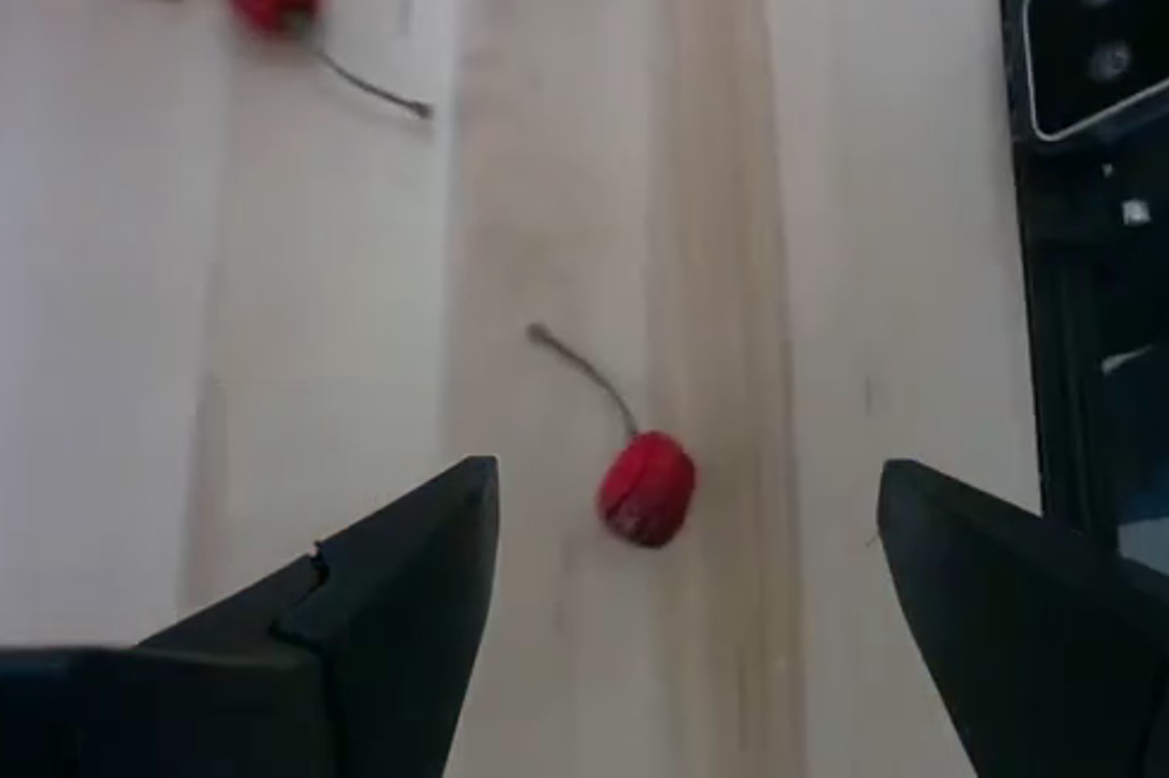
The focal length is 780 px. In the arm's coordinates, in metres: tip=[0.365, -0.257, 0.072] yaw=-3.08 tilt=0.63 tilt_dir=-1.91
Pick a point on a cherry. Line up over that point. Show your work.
Cherry: at (645, 488)
Spot straight below the gripper: (616, 503)
Gap right in the picture ≈ 0.005 m
Gap up in the picture ≈ 0.003 m
Picture right, in the arm's axes = (cos(yaw), sin(yaw)) = (cos(-3.08), sin(-3.08)) = (-0.998, -0.062)
Picture up, in the arm's axes = (-sin(yaw), cos(yaw)) = (0.062, -0.998)
Move = gap right × picture right + gap up × picture up = 0.005 × (-0.998, -0.062) + 0.003 × (0.062, -0.998) = (-0.005, -0.003) m
Target = tip + move = (0.365, -0.257) + (-0.005, -0.003) = (0.360, -0.260) m
Distance to move = √((-0.005)² + (-0.003)²) = 0.006 m
Lined up to begin with (within 0.02 m)? 0.006 < 0.02, so yes
